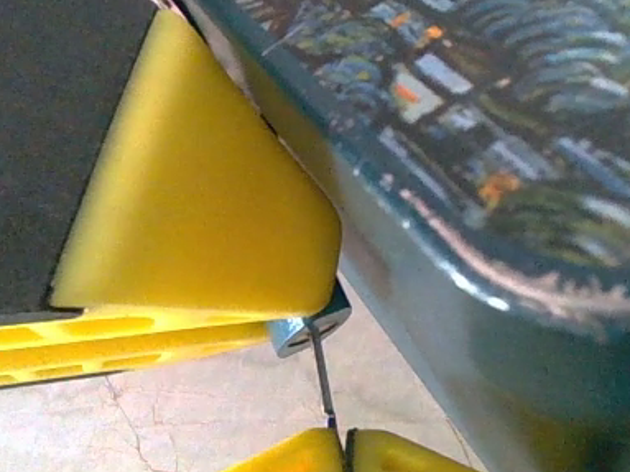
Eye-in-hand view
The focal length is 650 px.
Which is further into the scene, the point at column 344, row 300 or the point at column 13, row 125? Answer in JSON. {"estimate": "point at column 344, row 300"}
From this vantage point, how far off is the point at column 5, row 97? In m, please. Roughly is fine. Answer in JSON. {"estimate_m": 0.07}
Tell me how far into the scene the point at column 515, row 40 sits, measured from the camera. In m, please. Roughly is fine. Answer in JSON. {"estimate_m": 0.06}
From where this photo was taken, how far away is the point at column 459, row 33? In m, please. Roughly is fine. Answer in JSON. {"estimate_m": 0.07}
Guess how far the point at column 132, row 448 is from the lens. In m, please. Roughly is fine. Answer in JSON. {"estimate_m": 0.20}
